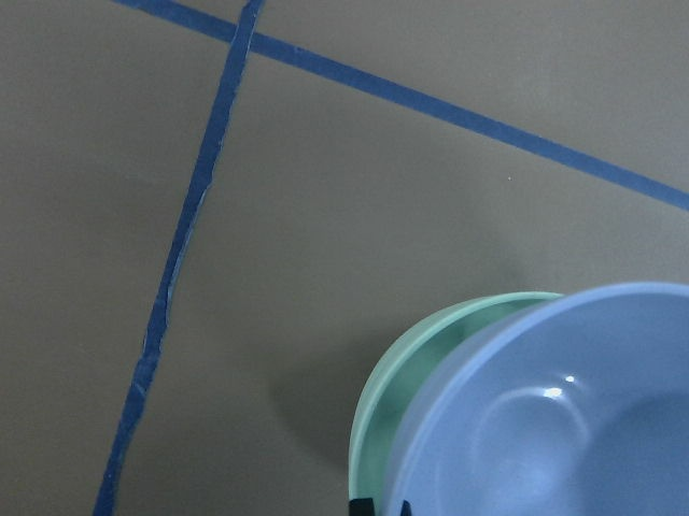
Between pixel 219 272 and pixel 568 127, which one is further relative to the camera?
pixel 568 127

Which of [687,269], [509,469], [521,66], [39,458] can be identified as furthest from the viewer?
[687,269]

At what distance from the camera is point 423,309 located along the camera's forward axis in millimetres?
264

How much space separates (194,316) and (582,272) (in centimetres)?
21.1

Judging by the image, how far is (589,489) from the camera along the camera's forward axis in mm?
212

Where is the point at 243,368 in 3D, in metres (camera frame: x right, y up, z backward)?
(-0.050, -0.054, -0.249)

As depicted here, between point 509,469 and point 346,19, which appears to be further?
point 346,19

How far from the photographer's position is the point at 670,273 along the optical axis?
0.955ft

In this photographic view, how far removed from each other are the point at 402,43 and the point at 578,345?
167mm

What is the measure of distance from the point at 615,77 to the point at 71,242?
295 mm

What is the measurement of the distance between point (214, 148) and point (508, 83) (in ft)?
0.51

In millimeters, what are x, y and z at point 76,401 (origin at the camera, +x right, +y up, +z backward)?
(-127, -67, -237)

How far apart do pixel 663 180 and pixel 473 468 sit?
0.20m

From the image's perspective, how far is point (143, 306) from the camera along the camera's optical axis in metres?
0.24

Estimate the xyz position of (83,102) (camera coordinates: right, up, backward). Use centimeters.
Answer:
(-12.1, 7.3, -23.1)

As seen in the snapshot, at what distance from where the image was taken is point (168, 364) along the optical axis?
24.3 cm

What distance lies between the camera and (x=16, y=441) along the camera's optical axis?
233 mm

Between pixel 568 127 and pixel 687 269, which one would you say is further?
pixel 687 269

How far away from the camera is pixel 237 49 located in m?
0.24

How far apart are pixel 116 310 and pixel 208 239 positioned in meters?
0.05

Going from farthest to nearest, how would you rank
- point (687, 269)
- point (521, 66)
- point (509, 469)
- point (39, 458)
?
point (687, 269) > point (521, 66) > point (39, 458) > point (509, 469)

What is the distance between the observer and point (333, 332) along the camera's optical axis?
0.26 m

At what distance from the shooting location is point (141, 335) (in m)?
0.24
